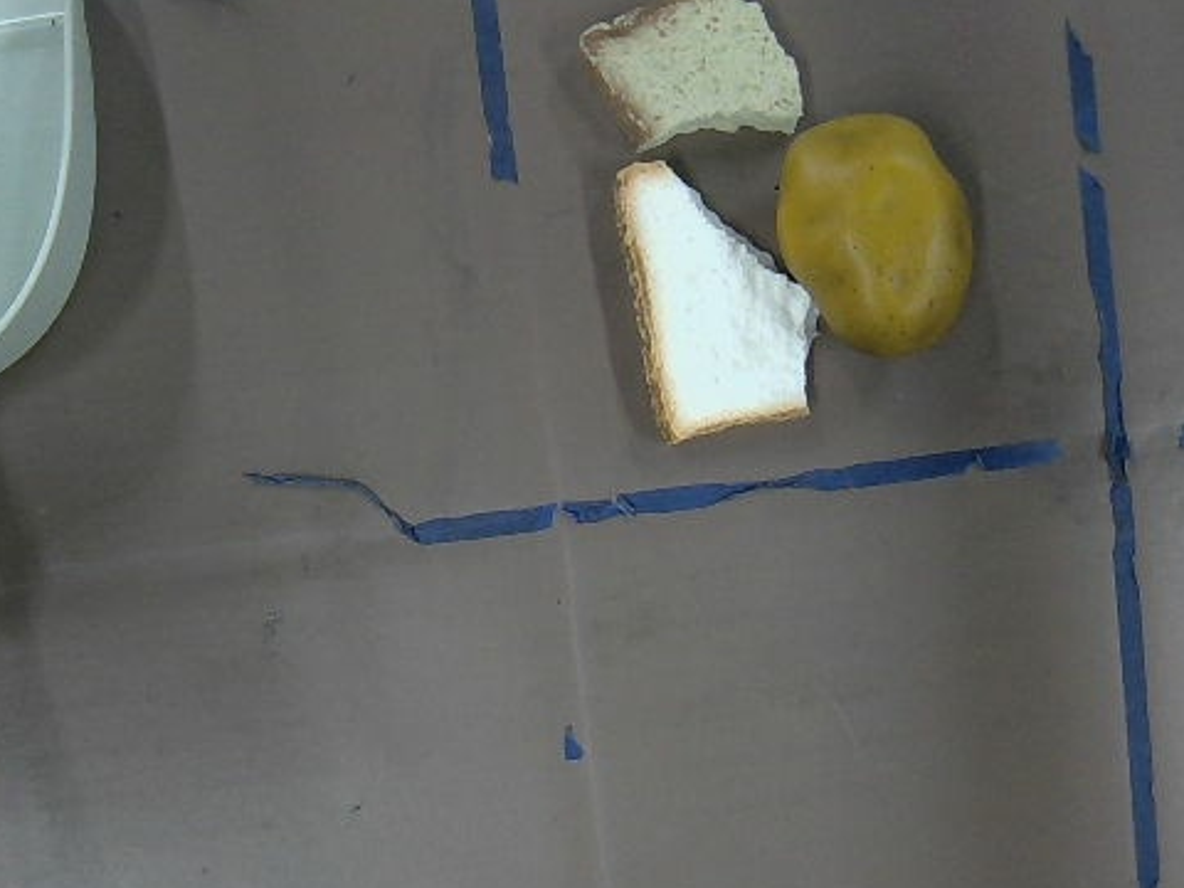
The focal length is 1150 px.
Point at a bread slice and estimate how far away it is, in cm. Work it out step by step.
Position in the image: (726, 324)
Opposite edges: (704, 203), (746, 423)
Apparent span = √((746 - 704)² + (423 - 203)²) = 224 px
Actual span ≈ 8.7 cm
Distance from the camera = focal length × actual span / apparent span = 1150 × 8.7 / 224 = 44.7 cm
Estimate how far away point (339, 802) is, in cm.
47.4
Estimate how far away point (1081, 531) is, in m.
0.479
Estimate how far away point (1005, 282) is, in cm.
46.9
